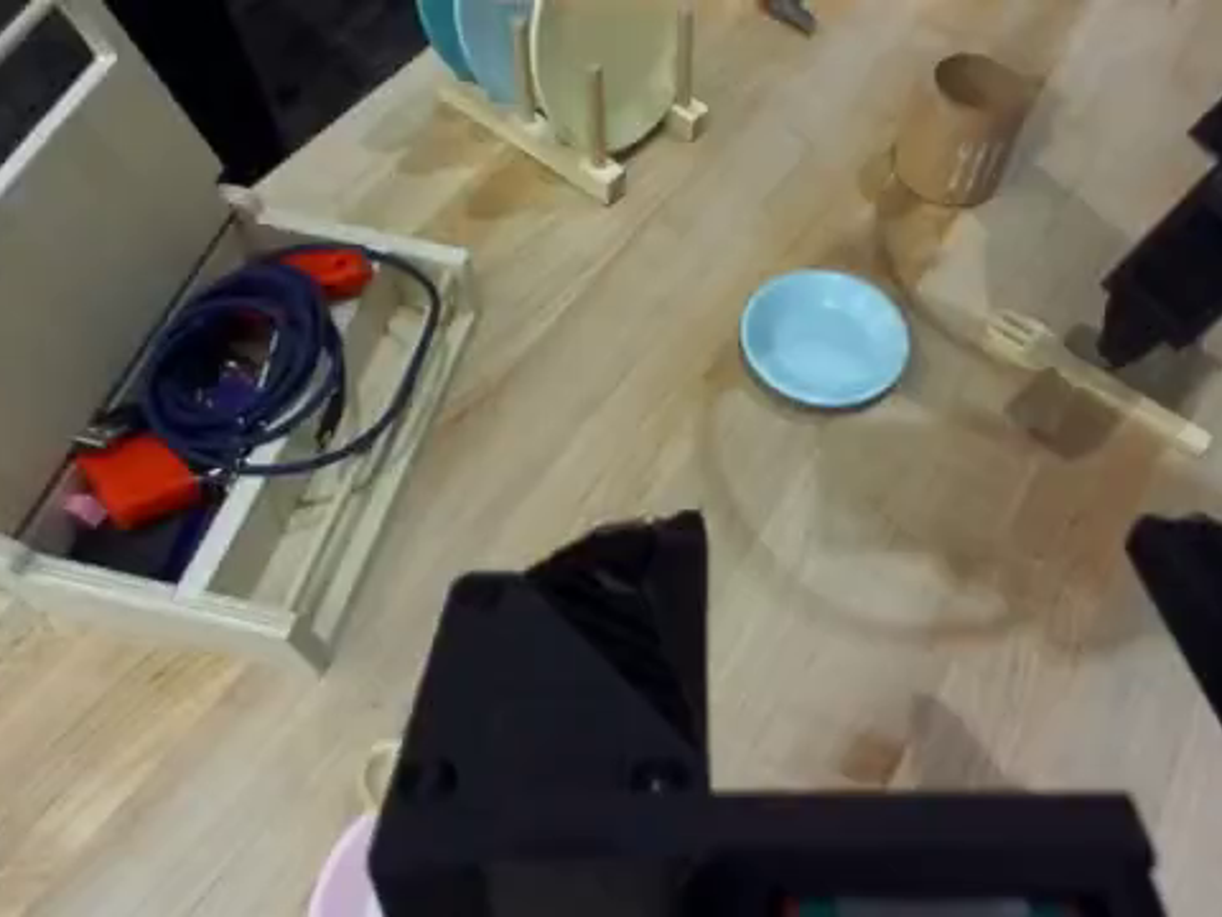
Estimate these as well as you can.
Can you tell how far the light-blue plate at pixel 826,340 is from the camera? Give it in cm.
44.2
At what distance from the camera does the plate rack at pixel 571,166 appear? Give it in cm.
47.6
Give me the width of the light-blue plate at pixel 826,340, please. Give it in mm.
81
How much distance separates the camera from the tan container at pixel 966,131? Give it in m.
0.458
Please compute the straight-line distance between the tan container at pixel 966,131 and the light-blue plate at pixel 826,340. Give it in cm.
12.8
